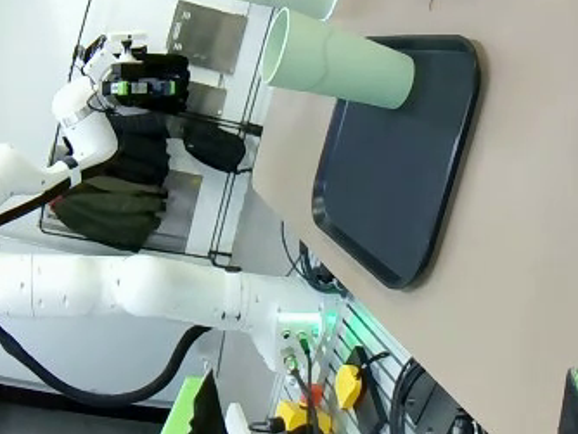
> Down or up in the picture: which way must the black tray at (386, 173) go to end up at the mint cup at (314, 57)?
up
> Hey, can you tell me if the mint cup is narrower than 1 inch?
nope
